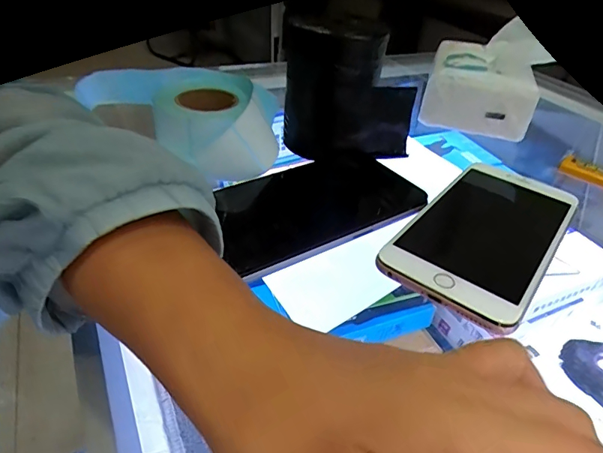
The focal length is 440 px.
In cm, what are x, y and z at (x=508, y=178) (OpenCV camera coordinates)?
(15.1, -3.5, 32.2)

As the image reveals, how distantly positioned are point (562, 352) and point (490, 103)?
28.1 cm

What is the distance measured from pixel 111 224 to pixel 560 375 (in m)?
0.458

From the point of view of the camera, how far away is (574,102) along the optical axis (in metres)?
0.493

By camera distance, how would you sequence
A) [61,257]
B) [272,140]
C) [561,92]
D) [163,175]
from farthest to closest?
1. [561,92]
2. [272,140]
3. [163,175]
4. [61,257]

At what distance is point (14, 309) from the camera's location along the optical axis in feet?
0.577

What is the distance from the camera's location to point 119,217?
0.155 metres

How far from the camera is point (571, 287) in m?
0.479

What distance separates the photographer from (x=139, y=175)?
0.538ft

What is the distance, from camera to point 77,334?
191 mm

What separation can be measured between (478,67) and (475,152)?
279mm

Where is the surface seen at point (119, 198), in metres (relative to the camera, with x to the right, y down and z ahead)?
(-0.065, -0.010, 0.158)

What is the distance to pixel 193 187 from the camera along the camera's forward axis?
0.611 ft

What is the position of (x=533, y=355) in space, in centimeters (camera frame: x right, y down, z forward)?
(24.2, 13.5, 46.0)

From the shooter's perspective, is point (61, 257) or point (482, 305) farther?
point (482, 305)

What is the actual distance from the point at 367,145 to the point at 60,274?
0.240m

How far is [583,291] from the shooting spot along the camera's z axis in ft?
1.620

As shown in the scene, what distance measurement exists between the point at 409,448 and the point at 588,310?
1.676ft

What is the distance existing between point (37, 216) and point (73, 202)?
0.013 m

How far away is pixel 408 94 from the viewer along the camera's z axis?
1.073 ft

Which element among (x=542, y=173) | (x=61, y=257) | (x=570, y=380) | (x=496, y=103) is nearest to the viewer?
(x=61, y=257)

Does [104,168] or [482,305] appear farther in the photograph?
[482,305]

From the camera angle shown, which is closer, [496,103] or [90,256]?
[90,256]
